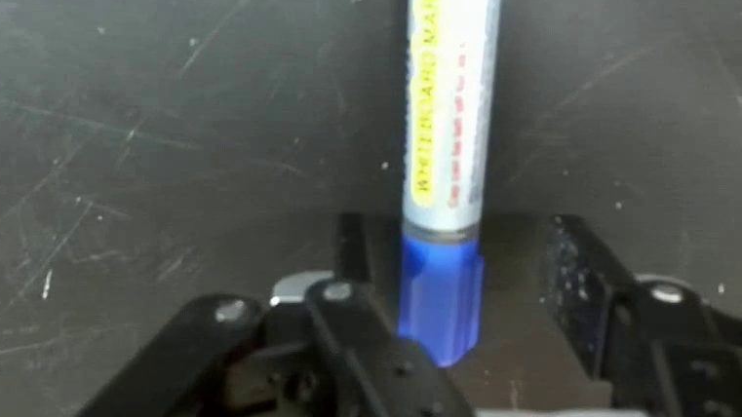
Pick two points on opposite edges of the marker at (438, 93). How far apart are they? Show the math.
Physical size ≈ 1.7 cm
Edge pixels: (409, 93), (491, 95)
Size in pixels = √((491 - 409)² + (95 - 93)²) = 82 px
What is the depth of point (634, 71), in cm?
16.2
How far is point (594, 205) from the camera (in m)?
0.17
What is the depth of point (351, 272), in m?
0.14
